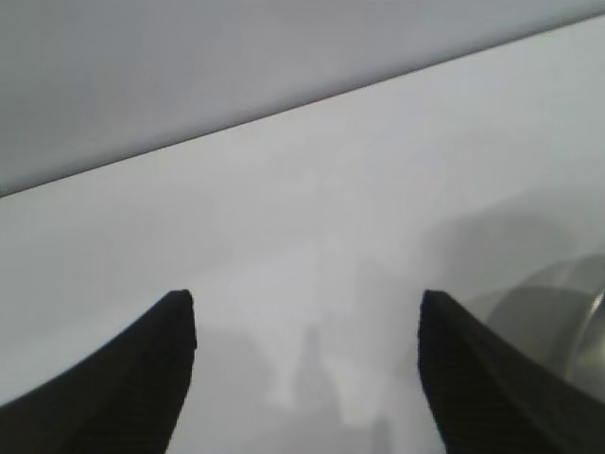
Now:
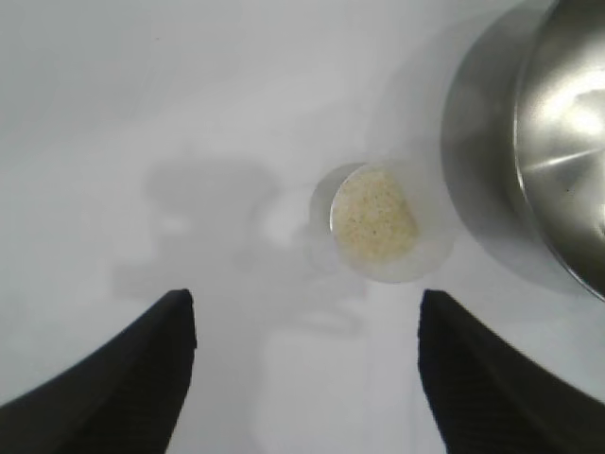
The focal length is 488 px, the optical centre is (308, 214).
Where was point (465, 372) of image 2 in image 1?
on the gripper
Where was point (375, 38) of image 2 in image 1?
[373, 328]
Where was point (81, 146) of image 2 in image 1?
out of view
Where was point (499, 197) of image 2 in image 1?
out of view
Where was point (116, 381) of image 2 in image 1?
on the gripper
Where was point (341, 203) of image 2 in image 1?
out of view
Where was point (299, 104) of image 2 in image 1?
[287, 417]
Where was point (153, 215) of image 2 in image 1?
out of view
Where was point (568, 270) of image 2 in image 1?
out of view
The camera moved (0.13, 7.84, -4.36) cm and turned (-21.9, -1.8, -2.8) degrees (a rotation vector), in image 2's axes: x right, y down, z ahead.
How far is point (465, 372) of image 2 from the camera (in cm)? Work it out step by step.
Same point in image 1: it moves with the camera, so can't triangulate
Depth: about 9.4 cm
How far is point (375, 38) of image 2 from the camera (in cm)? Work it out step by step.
Same point in image 1: (373, 328)
Lens distortion: small
Corrected for the turn = (373, 328) rotated by (21.9, 1.8, 2.8) degrees = (387, 142)
Parallax in y = 142 - 38 = 104 px
Pixels from centre = 142 - 214 = -72 px
Depth = (focal length * move down - pixels from centre * move ahead) / parallax = (488 * 7.84 - (-72) * (-4.36)) / 104 = (3825.92 - 313.92) / 104 = 3512 / 104 = 33.8 cm
